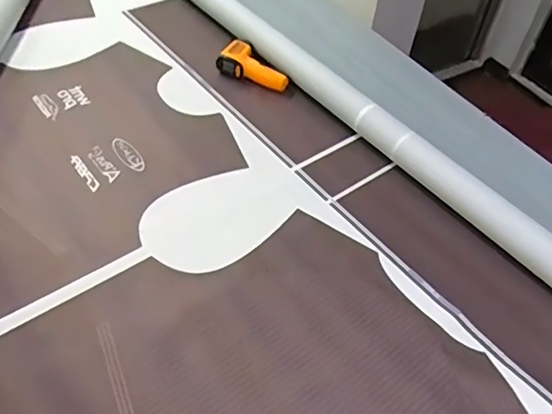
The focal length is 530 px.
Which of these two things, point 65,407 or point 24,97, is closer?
point 65,407

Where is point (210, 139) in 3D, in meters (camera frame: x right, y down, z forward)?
(-0.111, -0.115, 0.895)

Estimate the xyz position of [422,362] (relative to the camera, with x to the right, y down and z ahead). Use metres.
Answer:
(0.183, 0.195, 0.651)

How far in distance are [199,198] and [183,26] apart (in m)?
0.527

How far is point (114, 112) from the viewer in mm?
945

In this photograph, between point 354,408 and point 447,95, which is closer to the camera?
point 354,408

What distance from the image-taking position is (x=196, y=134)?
2.979 ft

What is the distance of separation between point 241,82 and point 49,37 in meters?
0.390

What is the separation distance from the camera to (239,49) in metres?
1.016

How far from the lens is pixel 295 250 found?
752mm

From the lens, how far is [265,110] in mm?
969

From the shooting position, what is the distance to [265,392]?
2.024ft

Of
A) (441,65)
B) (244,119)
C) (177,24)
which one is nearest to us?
(244,119)

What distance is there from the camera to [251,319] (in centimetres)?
67.0

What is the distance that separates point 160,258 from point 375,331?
309mm

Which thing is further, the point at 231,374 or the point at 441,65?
the point at 441,65

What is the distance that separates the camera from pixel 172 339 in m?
0.644

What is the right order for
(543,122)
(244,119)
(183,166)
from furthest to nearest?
(543,122)
(244,119)
(183,166)

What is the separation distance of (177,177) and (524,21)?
6.284ft

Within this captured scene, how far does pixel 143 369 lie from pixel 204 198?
279mm

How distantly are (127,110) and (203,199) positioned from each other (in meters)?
0.270

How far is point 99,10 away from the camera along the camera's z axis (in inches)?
44.56

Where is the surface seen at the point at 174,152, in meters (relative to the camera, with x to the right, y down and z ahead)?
(-0.166, -0.089, 0.868)
